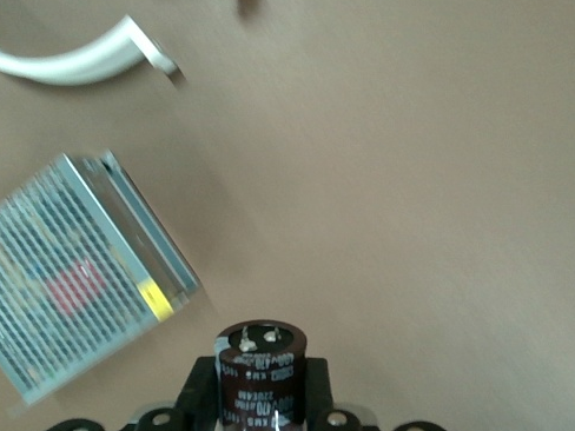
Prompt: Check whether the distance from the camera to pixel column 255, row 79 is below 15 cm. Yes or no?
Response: No

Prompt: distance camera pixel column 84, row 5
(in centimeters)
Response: Approximately 26.9 cm

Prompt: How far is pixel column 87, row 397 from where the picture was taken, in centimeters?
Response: Approximately 29.8 cm

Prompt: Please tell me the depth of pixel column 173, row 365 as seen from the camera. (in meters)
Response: Approximately 0.288 m

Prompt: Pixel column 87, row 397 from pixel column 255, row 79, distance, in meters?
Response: Approximately 0.231 m

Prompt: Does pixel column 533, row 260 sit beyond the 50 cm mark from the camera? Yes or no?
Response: No

